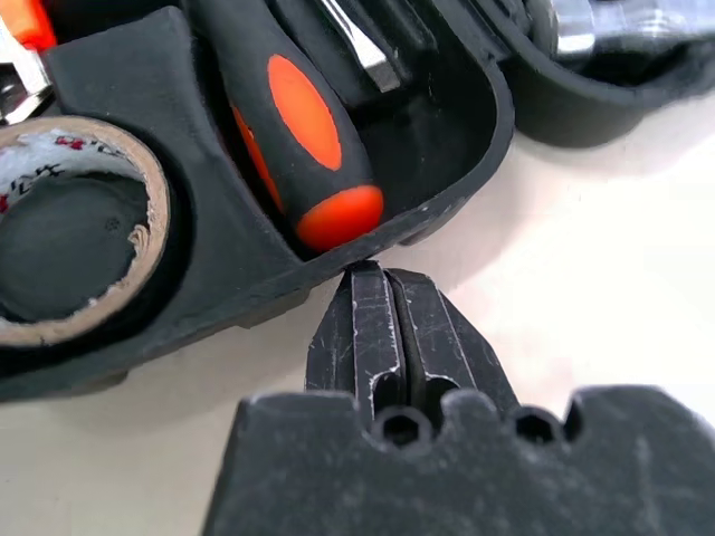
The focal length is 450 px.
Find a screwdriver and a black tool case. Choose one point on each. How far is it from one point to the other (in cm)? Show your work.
Screwdriver: pixel (306, 151), depth ≈ 10.0 cm
Black tool case: pixel (130, 66), depth ≈ 10.9 cm
Offset in the image plane ≈ 5.1 cm
Depth offset = 10.9 - 10.0 = 0.9 cm
Distance = √(offset in the image plane² + depth offset²) = √(5.1² + 0.9²) = 5.2 cm
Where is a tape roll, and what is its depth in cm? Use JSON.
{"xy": [50, 147], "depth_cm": 10.1}
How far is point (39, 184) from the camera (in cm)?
10.5
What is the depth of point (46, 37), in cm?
11.7
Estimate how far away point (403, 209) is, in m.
0.12
